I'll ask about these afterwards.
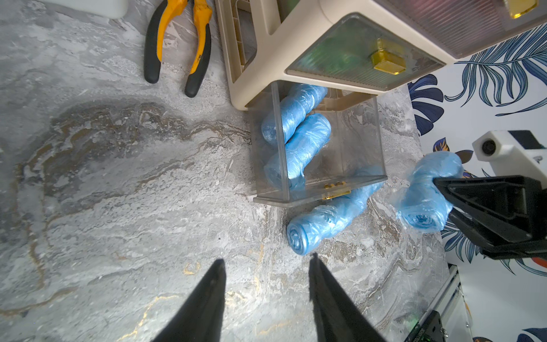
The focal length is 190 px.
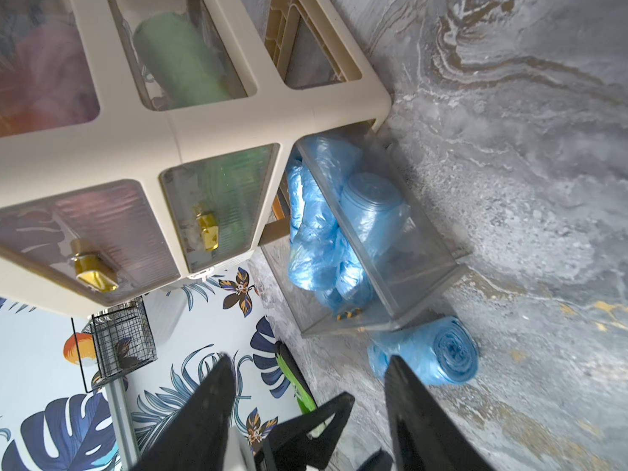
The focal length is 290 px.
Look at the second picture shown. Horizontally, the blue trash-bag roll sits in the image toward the right.
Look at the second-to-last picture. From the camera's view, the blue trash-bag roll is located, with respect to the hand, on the right.
